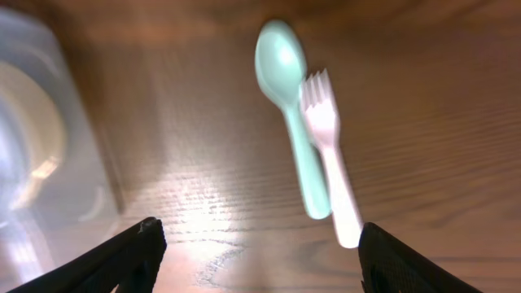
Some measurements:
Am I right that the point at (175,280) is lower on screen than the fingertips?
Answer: Yep.
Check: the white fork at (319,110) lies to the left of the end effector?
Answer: Nope.
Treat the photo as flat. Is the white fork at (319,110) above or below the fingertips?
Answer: Above.
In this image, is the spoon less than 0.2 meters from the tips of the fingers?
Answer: Yep.
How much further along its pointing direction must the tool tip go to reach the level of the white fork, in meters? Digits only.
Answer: 0.13
